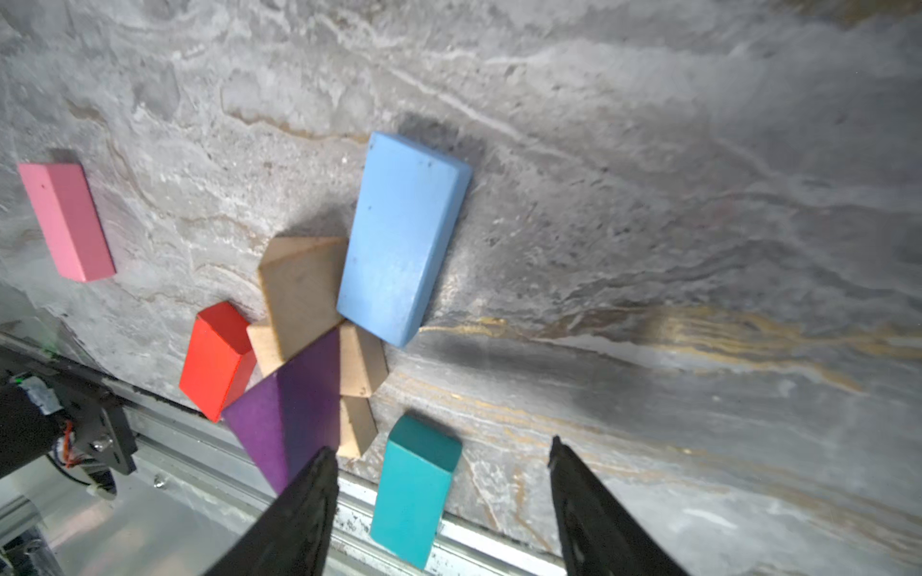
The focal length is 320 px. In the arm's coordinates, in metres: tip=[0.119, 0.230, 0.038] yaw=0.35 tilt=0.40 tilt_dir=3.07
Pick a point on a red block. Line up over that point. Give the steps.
Red block: pixel (216, 359)
Going straight down, the gripper lands at: (479, 398)
Error right in the image ≈ -0.127 m
Error up in the image ≈ -0.004 m
Image right, in the arm's axes = (cos(yaw), sin(yaw)) = (cos(0.35), sin(0.35)) = (0.939, 0.343)
Image up, in the arm's axes = (-sin(yaw), cos(yaw)) = (-0.343, 0.939)
Move = error right × image right + error up × image up = -0.127 × (0.939, 0.343) + (-0.004) × (-0.343, 0.939) = (-0.118, -0.047) m
Goal = tip + move = (0.119, 0.230) + (-0.118, -0.047) = (0.001, 0.183) m
Distance to move = √((-0.118)² + (-0.047)²) = 0.127 m
Lined up before the move (within 0.02 m)? 0.127 ≥ 0.02, so no
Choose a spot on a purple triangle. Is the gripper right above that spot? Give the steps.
Purple triangle: pixel (294, 409)
Going straight down, the gripper lands at: (479, 398)
Error right in the image ≈ -0.055 m
Error up in the image ≈ 0.005 m (as if seen from straight overhead; perspective puts the point's pixel below the landing spot)
Image right, in the arm's axes = (cos(yaw), sin(yaw)) = (cos(0.35), sin(0.35)) = (0.939, 0.343)
Image up, in the arm's axes = (-sin(yaw), cos(yaw)) = (-0.343, 0.939)
Move = error right × image right + error up × image up = -0.055 × (0.939, 0.343) + 0.005 × (-0.343, 0.939) = (-0.053, -0.014) m
Goal = tip + move = (0.119, 0.230) + (-0.053, -0.014) = (0.066, 0.216) m
Distance to move = √((-0.053)² + (-0.014)²) = 0.055 m
Lined up (within 0.02 m)? 0.055 ≥ 0.02, so no
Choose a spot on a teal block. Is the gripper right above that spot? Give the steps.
Teal block: pixel (414, 488)
Going straight down, the gripper lands at: (479, 398)
Error right in the image ≈ -0.022 m
Error up in the image ≈ -0.037 m
Image right, in the arm's axes = (cos(yaw), sin(yaw)) = (cos(0.35), sin(0.35)) = (0.939, 0.343)
Image up, in the arm's axes = (-sin(yaw), cos(yaw)) = (-0.343, 0.939)
Move = error right × image right + error up × image up = -0.022 × (0.939, 0.343) + (-0.037) × (-0.343, 0.939) = (-0.008, -0.042) m
Goal = tip + move = (0.119, 0.230) + (-0.008, -0.042) = (0.111, 0.188) m
Distance to move = √((-0.008)² + (-0.042)²) = 0.043 m
Lined up (within 0.02 m)? 0.043 ≥ 0.02, so no
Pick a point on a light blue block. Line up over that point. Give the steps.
Light blue block: pixel (404, 239)
Going straight down, the gripper lands at: (479, 398)
Error right in the image ≈ -0.023 m
Error up in the image ≈ 0.059 m
Image right, in the arm's axes = (cos(yaw), sin(yaw)) = (cos(0.35), sin(0.35)) = (0.939, 0.343)
Image up, in the arm's axes = (-sin(yaw), cos(yaw)) = (-0.343, 0.939)
Move = error right × image right + error up × image up = -0.023 × (0.939, 0.343) + 0.059 × (-0.343, 0.939) = (-0.042, 0.048) m
Goal = tip + move = (0.119, 0.230) + (-0.042, 0.048) = (0.077, 0.278) m
Distance to move = √((-0.042)² + 0.048²) = 0.064 m
Lined up before the move (within 0.02 m)? 0.064 ≥ 0.02, so no
